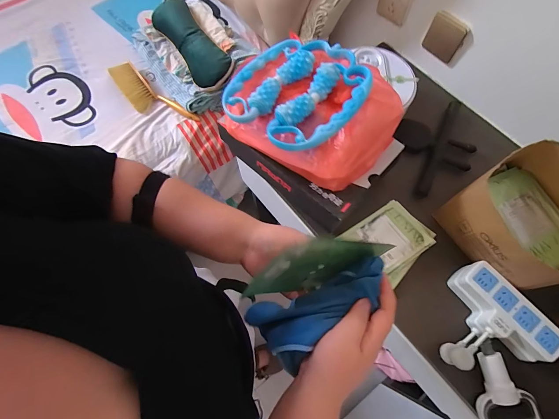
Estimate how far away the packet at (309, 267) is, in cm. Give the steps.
Opposite edges: (245, 297), (377, 243)
Real size across the view ≈ 16.1 cm
Apparent size = √((377 - 245)² + (297 - 243)²) = 143 px
Focal length ≈ 290 px
Depth = focal length · real size / apparent size = 290 · 16.1 / 143 = 32.7 cm
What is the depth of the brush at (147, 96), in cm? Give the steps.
Opposite edges: (123, 63), (197, 121)
Real size across the view ≈ 32.8 cm
Apparent size = √((197 - 123)² + (121 - 63)²) = 94 px
Depth = focal length · real size / apparent size = 290 · 32.8 / 94 = 101.2 cm
